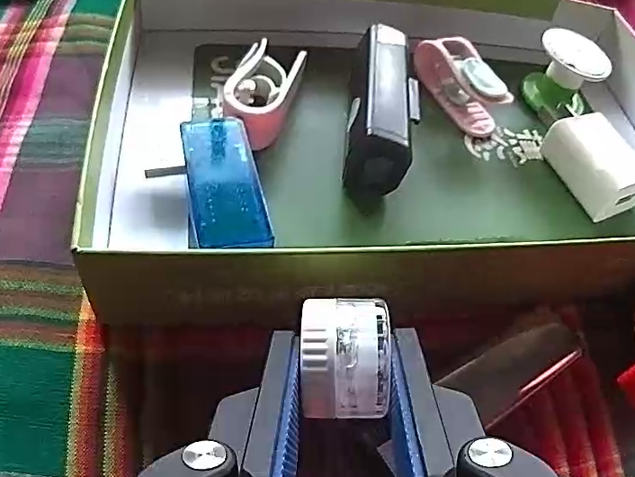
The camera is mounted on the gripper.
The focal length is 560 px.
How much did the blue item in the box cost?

I can't tell its price from the photo.

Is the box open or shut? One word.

Open

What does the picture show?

A gripper holds a small white and clear round container in front of an open box of small items, on a colorful plaid cloth.

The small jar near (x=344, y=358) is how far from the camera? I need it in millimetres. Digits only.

110

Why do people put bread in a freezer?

Freezing bread keeps it from going moldy or stale for longer.

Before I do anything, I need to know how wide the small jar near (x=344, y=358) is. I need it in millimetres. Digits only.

20

